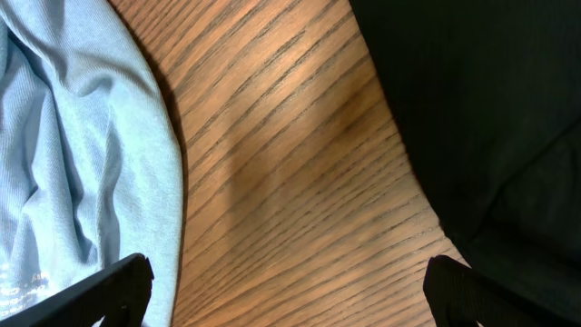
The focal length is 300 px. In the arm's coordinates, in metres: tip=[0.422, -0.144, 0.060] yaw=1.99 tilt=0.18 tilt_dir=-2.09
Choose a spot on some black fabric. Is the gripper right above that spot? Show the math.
Black fabric: pixel (477, 58)
Spot straight below the gripper: (301, 192)
Offset right in the image ≈ 0.076 m
Offset up in the image ≈ 0.068 m
Image right, in the arm's axes = (cos(yaw), sin(yaw)) = (cos(1.99), sin(1.99)) = (-0.407, 0.913)
Image up, in the arm's axes = (-sin(yaw), cos(yaw)) = (-0.913, -0.407)
Move = offset right · image right + offset up · image up = 0.076 · (-0.407, 0.913) + 0.068 · (-0.913, -0.407) = (-0.093, 0.042) m
New position = tip + move = (0.422, -0.144) + (-0.093, 0.042) = (0.329, -0.102) m
Distance to move = √((-0.093)² + 0.042²) = 0.102 m
Lined up (within 0.02 m)? 0.102 ≥ 0.02, so no
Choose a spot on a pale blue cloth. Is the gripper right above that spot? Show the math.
Pale blue cloth: pixel (92, 193)
Spot straight below the gripper: (301, 192)
Offset right in the image ≈ -0.126 m
Offset up in the image ≈ -0.007 m
Image right, in the arm's axes = (cos(yaw), sin(yaw)) = (cos(1.99), sin(1.99)) = (-0.407, 0.913)
Image up, in the arm's axes = (-sin(yaw), cos(yaw)) = (-0.913, -0.407)
Move = offset right · image right + offset up · image up = -0.126 · (-0.407, 0.913) + (-0.007) · (-0.913, -0.407) = (0.058, -0.112) m
New position = tip + move = (0.422, -0.144) + (0.058, -0.112) = (0.480, -0.256) m
Distance to move = √(0.058² + (-0.112)²) = 0.126 m
Lined up (within 0.02 m)? 0.126 ≥ 0.02, so no
